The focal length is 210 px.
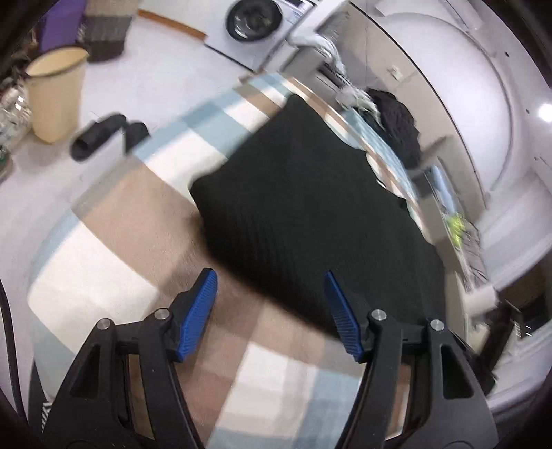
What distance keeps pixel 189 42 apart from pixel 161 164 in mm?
2223

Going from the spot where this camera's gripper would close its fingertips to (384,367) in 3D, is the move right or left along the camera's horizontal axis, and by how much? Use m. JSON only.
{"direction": "right", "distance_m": 0.036}

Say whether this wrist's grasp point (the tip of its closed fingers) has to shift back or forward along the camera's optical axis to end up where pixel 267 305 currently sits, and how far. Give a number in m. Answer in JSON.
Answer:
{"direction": "forward", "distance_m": 0.031}

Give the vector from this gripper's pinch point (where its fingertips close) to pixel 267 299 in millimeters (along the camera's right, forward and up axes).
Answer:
(-2, 34, -32)

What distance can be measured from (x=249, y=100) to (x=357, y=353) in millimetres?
362

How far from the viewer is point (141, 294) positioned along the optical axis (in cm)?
11.3

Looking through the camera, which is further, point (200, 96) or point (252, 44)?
point (252, 44)

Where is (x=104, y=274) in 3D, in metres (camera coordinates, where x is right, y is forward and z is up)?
(-0.108, 0.103, -0.037)

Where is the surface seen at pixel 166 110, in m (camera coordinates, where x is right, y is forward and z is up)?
(-0.554, 0.931, 0.570)

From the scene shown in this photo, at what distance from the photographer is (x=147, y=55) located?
1038mm

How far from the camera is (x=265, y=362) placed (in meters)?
0.134

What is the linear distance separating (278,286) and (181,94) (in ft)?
4.322

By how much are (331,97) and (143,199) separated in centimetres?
184.5

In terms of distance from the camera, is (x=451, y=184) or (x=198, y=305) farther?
(x=451, y=184)

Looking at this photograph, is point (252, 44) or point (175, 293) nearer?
point (175, 293)

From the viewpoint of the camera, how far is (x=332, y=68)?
151.3 centimetres

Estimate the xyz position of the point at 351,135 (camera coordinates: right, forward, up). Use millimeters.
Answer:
(240, 572, 245)

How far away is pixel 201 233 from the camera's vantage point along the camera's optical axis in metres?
0.162

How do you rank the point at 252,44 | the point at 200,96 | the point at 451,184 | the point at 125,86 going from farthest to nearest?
the point at 451,184
the point at 252,44
the point at 200,96
the point at 125,86

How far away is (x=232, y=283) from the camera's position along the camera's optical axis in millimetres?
155

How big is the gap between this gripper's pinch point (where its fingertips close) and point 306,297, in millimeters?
54

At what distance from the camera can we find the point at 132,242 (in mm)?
126

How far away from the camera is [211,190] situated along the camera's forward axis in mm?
155

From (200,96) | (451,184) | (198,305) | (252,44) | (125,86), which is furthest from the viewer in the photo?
(451,184)

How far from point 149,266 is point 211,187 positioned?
74 mm

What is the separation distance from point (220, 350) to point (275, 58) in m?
2.112

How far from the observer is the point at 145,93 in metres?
0.887
